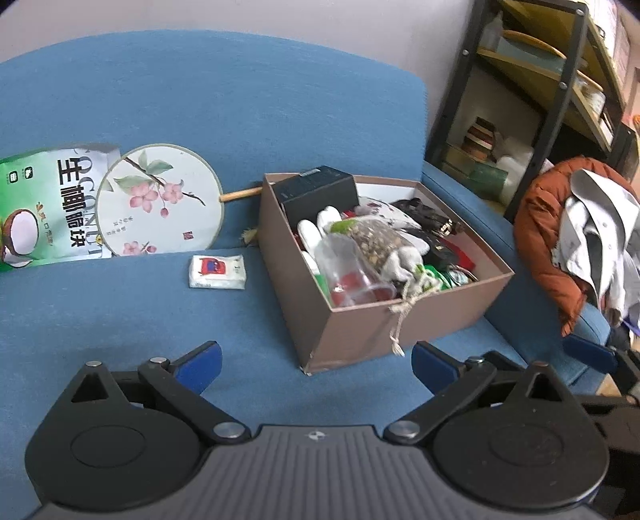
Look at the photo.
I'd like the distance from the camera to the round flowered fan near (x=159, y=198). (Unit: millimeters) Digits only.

379

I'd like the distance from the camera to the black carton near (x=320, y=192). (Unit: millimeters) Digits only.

352

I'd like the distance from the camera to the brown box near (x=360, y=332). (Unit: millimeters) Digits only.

286

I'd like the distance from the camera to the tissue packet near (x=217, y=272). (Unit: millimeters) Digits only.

377

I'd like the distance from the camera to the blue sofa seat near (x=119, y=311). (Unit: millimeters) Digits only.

306

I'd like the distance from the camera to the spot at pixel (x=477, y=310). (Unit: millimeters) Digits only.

383

